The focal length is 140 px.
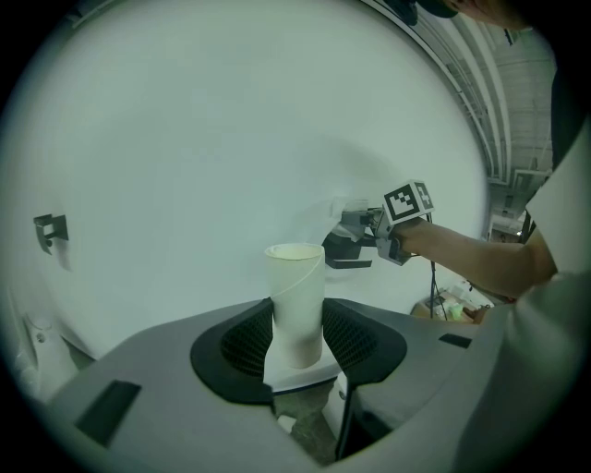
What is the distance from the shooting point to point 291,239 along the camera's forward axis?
374 millimetres

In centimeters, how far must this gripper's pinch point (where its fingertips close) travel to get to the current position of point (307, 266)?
4.4

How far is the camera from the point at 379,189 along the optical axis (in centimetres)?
42.2

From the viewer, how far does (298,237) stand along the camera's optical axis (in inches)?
14.89

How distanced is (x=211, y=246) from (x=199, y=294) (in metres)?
0.157

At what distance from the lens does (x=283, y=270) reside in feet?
0.277

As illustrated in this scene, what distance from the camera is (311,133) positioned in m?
0.318

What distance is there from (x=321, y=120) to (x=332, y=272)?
0.461 metres

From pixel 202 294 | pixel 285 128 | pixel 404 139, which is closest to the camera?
pixel 285 128

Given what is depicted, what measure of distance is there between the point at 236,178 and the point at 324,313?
320 millimetres

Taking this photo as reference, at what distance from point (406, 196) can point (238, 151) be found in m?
0.359

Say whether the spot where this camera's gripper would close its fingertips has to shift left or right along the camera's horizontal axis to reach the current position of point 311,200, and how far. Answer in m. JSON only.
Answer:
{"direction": "right", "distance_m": 0.033}

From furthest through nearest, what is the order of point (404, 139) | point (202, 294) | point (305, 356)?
point (404, 139) → point (202, 294) → point (305, 356)

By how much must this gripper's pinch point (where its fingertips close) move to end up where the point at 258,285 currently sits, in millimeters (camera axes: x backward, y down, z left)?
(-271, 94, 118)

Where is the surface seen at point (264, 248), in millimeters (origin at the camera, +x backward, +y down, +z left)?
(-359, 37, 83)

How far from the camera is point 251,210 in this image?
1.068 feet

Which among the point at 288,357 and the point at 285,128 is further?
the point at 285,128

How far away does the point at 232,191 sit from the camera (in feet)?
0.989

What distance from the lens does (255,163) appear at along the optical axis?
30.0 cm

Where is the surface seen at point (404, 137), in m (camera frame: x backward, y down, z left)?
(-0.407, -0.393, -0.433)

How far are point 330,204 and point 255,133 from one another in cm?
26.7

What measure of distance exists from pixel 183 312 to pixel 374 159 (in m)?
0.785

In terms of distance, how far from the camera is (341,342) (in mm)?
69

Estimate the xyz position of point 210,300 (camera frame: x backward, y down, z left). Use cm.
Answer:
(-35.0, 19.4, 25.3)

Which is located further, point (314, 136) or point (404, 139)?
point (404, 139)

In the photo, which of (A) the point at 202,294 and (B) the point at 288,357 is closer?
(B) the point at 288,357

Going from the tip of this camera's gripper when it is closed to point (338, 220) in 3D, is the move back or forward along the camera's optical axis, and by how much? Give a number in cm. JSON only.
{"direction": "forward", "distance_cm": 22.1}
